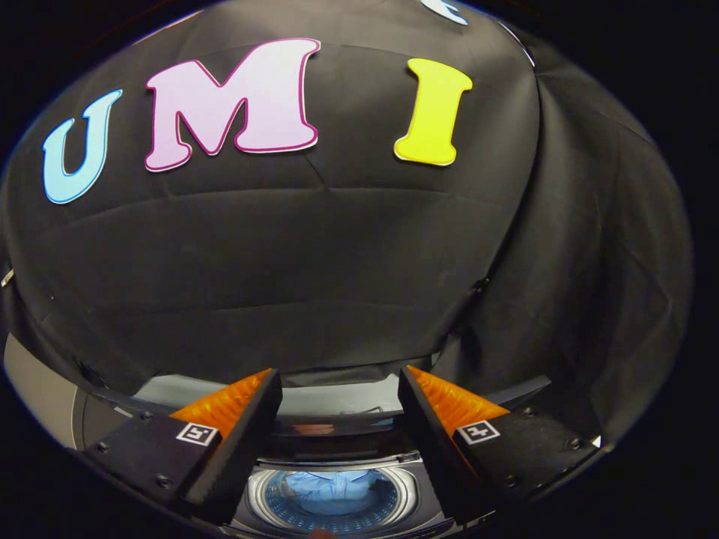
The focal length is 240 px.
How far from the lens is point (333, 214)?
49.0 cm

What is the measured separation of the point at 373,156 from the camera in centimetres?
43.0

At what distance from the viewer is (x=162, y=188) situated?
35.0cm

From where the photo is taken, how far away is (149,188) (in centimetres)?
33.7

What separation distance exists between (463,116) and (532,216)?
1.097ft

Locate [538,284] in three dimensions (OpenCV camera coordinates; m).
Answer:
(0.468, 0.043, 0.498)

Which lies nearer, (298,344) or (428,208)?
(428,208)

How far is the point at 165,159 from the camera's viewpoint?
31.5 centimetres

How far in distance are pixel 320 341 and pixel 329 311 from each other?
0.372 feet

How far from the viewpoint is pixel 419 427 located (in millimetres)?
95

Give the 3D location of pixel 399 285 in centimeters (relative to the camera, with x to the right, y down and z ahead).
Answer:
(10.5, 4.8, 62.6)

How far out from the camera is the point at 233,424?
0.075 meters

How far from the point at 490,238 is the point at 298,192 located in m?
0.513

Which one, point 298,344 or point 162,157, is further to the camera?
point 298,344

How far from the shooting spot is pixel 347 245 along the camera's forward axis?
53.7 cm

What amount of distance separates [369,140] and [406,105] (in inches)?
4.87

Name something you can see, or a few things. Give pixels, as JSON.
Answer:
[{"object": "raised lid", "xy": [336, 400]}, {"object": "washing machine", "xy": [104, 419]}]

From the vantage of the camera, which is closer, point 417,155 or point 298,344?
point 417,155
